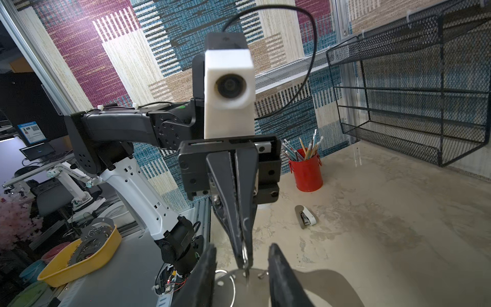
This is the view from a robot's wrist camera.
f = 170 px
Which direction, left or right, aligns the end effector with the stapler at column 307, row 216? I'd say right.
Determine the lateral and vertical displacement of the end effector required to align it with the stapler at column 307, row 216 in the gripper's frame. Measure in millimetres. It's 177 millimetres right and 276 millimetres down.
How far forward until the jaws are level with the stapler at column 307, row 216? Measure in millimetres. Something like 293 millimetres.
